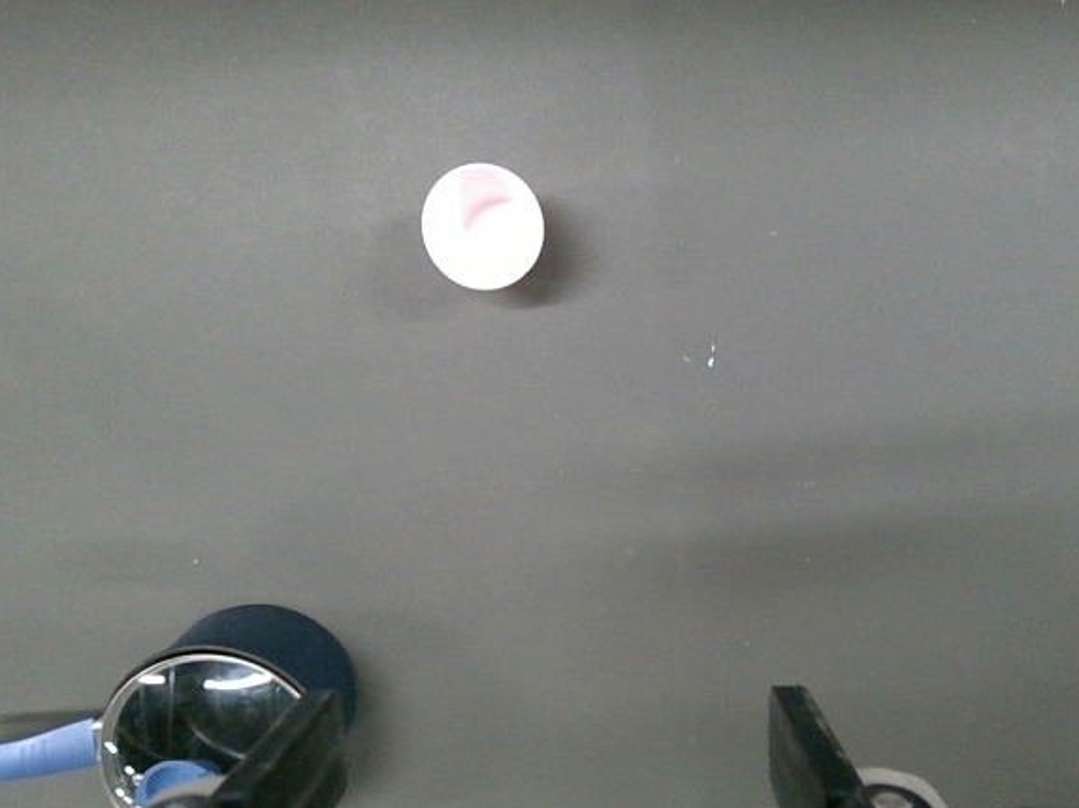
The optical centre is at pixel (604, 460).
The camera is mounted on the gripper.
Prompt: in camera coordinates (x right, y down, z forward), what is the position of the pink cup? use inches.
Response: (-3.3, -6.3, 19.8)

